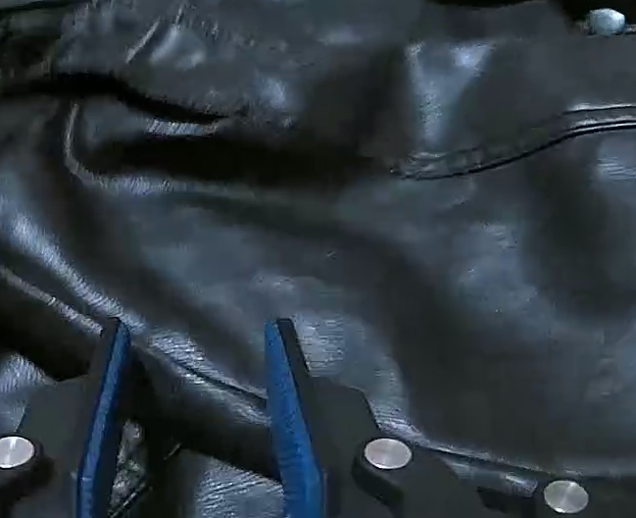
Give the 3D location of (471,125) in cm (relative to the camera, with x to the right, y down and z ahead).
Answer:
(4.7, -3.9, 17.5)

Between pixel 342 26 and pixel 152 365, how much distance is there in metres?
0.168

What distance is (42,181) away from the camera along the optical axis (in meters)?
0.163

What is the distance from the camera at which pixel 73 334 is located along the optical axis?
0.141 metres

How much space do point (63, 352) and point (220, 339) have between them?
0.138 ft

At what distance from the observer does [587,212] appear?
0.145m

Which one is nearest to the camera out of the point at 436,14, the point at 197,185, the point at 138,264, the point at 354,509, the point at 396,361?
the point at 354,509

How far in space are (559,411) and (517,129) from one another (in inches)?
3.30

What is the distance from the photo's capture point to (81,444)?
79 millimetres

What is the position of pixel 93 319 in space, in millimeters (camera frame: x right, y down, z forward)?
(-54, 16, 140)

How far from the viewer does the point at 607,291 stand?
5.23 inches

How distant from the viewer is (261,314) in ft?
0.478

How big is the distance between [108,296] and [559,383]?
109 millimetres

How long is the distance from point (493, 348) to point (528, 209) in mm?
42

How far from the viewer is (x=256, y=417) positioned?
12.8 cm

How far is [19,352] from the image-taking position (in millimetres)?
147

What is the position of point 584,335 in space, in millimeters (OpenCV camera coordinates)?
(62, 19, 130)

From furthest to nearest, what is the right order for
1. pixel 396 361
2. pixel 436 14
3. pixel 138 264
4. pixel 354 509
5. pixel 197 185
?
pixel 436 14 > pixel 197 185 > pixel 138 264 > pixel 396 361 > pixel 354 509

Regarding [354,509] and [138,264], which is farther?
[138,264]

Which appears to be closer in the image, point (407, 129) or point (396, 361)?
point (396, 361)

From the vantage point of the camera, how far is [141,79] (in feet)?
0.632

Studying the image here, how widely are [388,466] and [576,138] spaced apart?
117 millimetres

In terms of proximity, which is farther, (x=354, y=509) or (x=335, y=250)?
(x=335, y=250)
